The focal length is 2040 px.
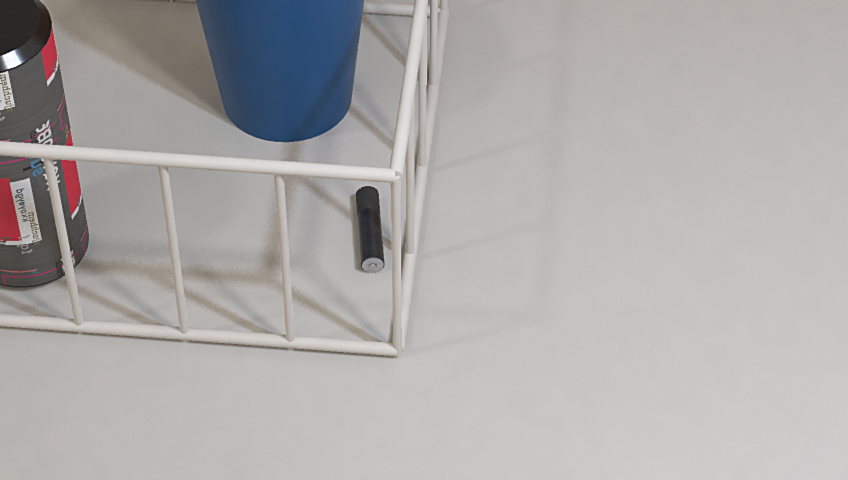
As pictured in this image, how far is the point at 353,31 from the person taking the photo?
923mm

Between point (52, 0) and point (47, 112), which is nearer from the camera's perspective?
point (47, 112)

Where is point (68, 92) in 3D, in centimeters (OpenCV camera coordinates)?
(-17.0, -7.1, 97.9)

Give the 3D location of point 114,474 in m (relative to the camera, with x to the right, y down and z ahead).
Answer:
(-0.125, 0.095, 0.826)

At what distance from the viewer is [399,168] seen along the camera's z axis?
31.03 inches

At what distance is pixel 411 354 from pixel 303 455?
69 mm

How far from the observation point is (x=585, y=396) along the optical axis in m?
0.85

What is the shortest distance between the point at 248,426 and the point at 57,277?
0.12 meters

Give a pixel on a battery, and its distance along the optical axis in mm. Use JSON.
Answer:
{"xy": [370, 229], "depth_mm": 904}

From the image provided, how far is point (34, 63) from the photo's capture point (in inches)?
31.75

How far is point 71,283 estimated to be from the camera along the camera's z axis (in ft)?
2.79

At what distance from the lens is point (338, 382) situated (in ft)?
2.82

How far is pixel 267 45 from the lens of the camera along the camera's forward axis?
0.90 m

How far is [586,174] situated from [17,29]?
0.28 metres

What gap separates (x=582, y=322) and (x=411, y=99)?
13.5 cm

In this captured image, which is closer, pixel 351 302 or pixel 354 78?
pixel 351 302

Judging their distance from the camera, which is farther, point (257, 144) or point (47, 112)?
point (257, 144)

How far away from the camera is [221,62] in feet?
3.04
